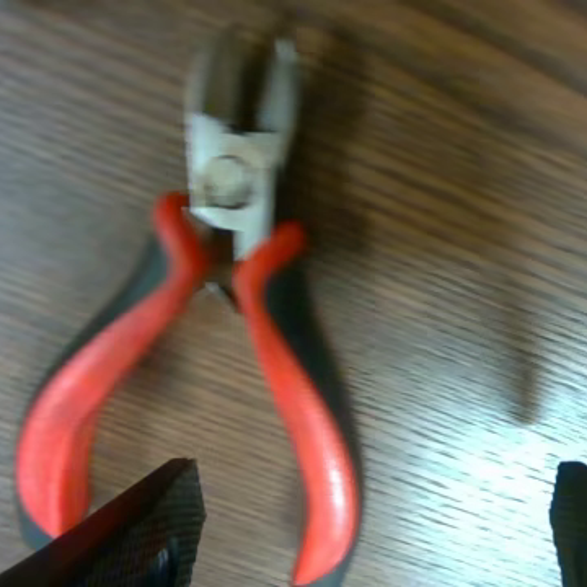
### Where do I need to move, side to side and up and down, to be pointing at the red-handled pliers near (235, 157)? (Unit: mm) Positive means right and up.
-20, 56

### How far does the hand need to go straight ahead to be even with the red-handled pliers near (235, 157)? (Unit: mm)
9

